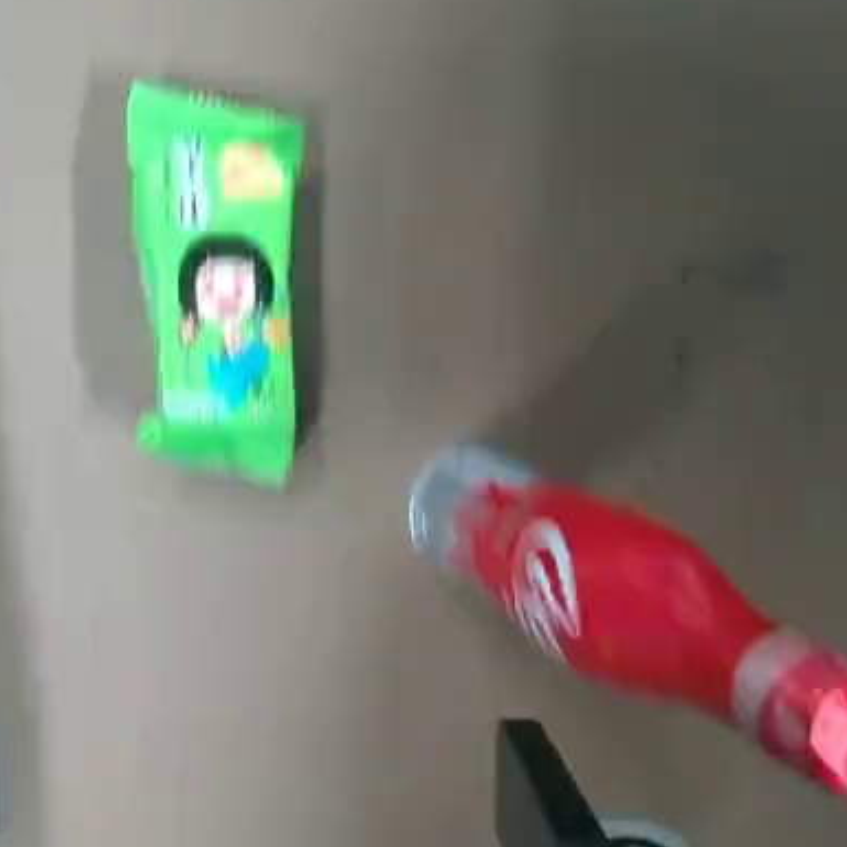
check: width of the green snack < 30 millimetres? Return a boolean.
False

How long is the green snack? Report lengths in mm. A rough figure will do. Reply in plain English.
My estimate is 127 millimetres.

